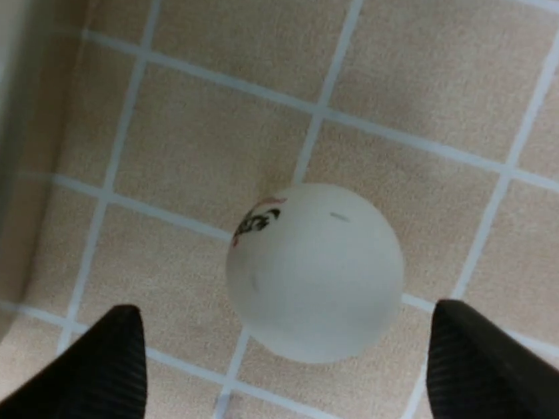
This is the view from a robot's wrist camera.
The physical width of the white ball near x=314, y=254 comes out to 3.8 cm.
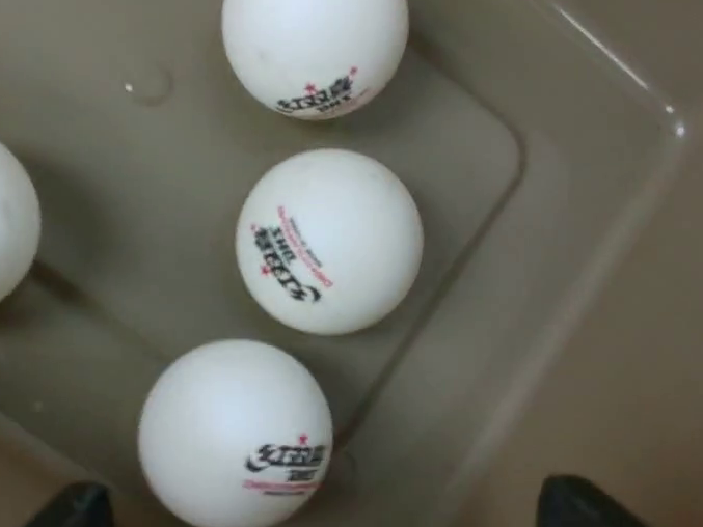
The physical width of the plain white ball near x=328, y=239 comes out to 3.7 cm.
